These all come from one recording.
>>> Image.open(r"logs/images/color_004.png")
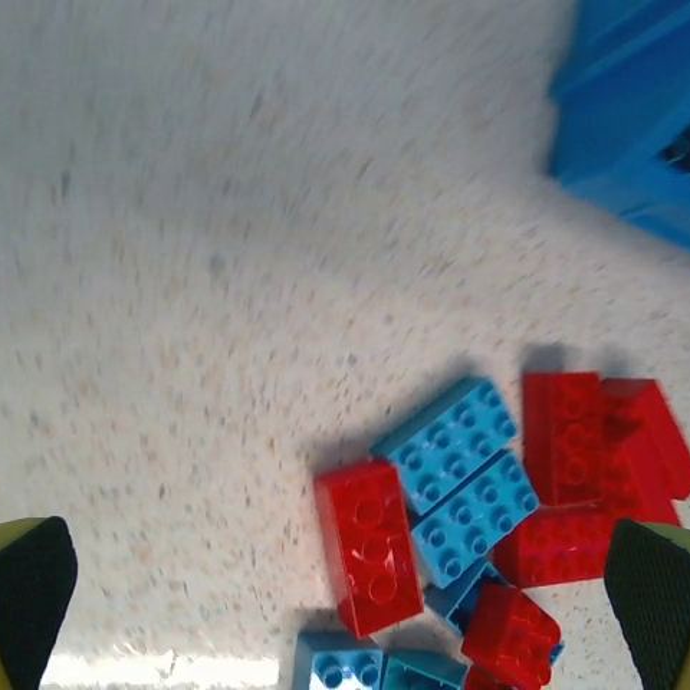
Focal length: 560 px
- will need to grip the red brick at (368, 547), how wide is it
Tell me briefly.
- The estimated width of the red brick at (368, 547) is 1.4 in.
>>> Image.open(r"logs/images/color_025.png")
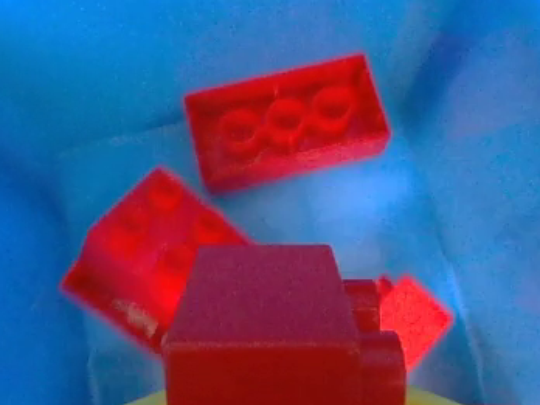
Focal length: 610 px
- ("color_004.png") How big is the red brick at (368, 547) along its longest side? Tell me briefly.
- From one end to the other, the red brick at (368, 547) is roughly 2.6 in.
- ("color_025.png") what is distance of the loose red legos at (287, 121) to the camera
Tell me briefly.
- The z-distance from the camera to the loose red legos at (287, 121) is 8.0 in.
